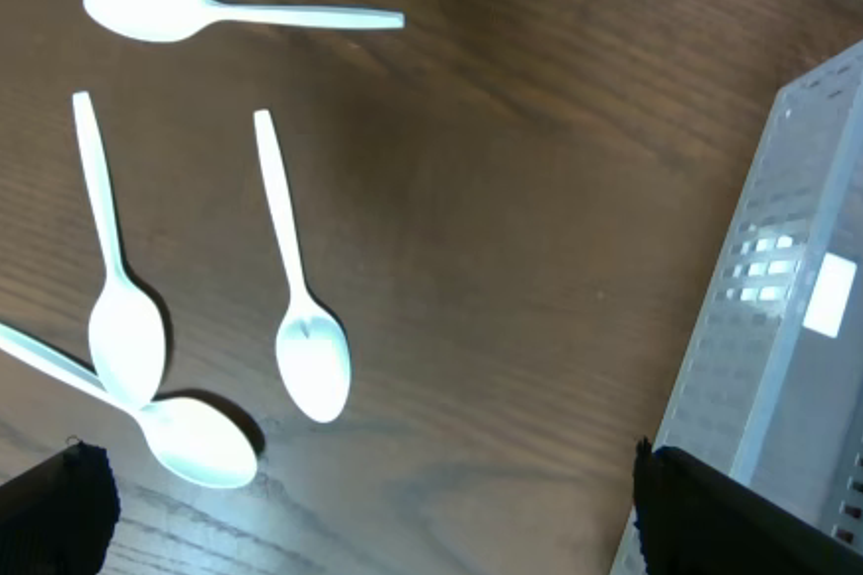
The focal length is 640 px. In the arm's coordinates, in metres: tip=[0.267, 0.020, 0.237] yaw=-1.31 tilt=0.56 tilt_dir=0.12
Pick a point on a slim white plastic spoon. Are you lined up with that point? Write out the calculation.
Slim white plastic spoon: pixel (198, 443)
Going straight down, the gripper lands at: (326, 360)
Gap right in the picture ≈ -0.065 m
Gap up in the picture ≈ -0.043 m
Picture right, in the arm's axes = (cos(yaw), sin(yaw)) = (cos(-1.31), sin(-1.31)) = (0.258, -0.966)
Picture up, in the arm's axes = (-sin(yaw), cos(yaw)) = (0.966, 0.258)
Move = gap right × picture right + gap up × picture up = -0.065 × (0.258, -0.966) + (-0.043) × (0.966, 0.258) = (-0.058, 0.052) m
New position = tip + move = (0.267, 0.020) + (-0.058, 0.052) = (0.209, 0.072) m
Length of the move = √((-0.058)² + 0.052²) = 0.078 m
Lined up (within 0.02 m)? 0.078 ≥ 0.02, so no
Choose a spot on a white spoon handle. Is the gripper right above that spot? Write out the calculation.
White spoon handle: pixel (83, 115)
Going straight down, the gripper lands at: (326, 360)
Gap right in the picture ≈ -0.132 m
Gap up in the picture ≈ 0.128 m
Picture right, in the arm's axes = (cos(yaw), sin(yaw)) = (cos(-1.31), sin(-1.31)) = (0.258, -0.966)
Picture up, in the arm's axes = (-sin(yaw), cos(yaw)) = (0.966, 0.258)
Move = gap right × picture right + gap up × picture up = -0.132 × (0.258, -0.966) + 0.128 × (0.966, 0.258) = (0.090, 0.161) m
New position = tip + move = (0.267, 0.020) + (0.090, 0.161) = (0.357, 0.181) m
Length of the move = √(0.090² + 0.161²) = 0.184 m
Lined up (within 0.02 m)? 0.184 ≥ 0.02, so no
